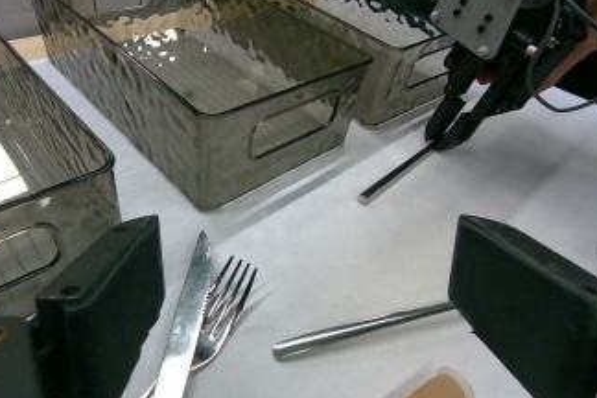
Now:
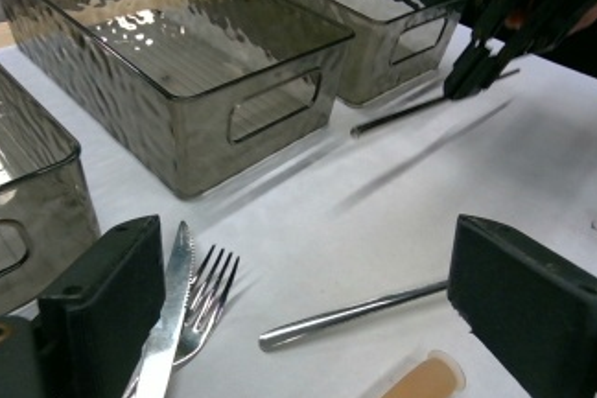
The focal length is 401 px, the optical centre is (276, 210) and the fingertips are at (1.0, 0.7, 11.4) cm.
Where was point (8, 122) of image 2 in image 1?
[40, 131]
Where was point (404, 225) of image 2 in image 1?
[416, 245]
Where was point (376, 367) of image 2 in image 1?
[387, 381]
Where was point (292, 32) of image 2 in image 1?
[311, 55]
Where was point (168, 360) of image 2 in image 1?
[185, 364]
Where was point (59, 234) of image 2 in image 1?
[86, 240]
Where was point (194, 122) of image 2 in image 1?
[218, 138]
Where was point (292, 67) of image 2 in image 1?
[312, 88]
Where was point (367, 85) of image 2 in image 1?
[382, 108]
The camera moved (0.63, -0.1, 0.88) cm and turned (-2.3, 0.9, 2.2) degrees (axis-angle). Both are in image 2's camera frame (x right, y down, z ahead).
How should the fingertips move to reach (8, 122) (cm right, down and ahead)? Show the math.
In image 1: (40, 131)
Lens distortion: small
Without the rotation = (40, 131) rotated by (2.3, -0.9, -2.2) degrees = (26, 123)
Disparity in x = 26 - 8 = 18 px
Pixels from centre = 26 - 276 = -250 px
Depth = (focal length * move right - pixels from centre * move ahead) / disparity = (401 * 0.63 - (-250) * 0.88) / 18 = (252.63 - (-220)) / 18 = 472.63 / 18 = 26.3 cm
Right of the camera ≈ -17.8 cm
Down from the camera ≈ -5.8 cm
From the fingertips = (right, down, depth) - fingertips = (-17.8, -5.8, 26.3) - (1.0, 0.7, 11.4) = (-18.8, -6.5, 14.9) cm
Between the fingers? no
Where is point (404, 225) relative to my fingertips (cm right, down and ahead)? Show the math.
In image 1: (416, 245)
Lens distortion: small
Without the rotation = (416, 245) rotated by (2.3, -0.9, -2.2) degrees = (410, 223)
Disparity in x = 410 - 404 = 6 px, too small to triangulate
Estimated depth ≈ 26.7 cm
Right of the camera = (x - centre x) * depth / focal length = (404 - 276) * 26.7 / 401 = 8.5 cm
Down from the camera = (y - centre y) * depth / focal length = (225 - 210) * 26.7 / 401 = 1.0 cm
From the fingertips = (right, down, depth) - fingertips = (8.5, 1.0, 26.7) - (1.0, 0.7, 11.4) = (7.5, 0.3, 15.3) cm
Between the fingers? no
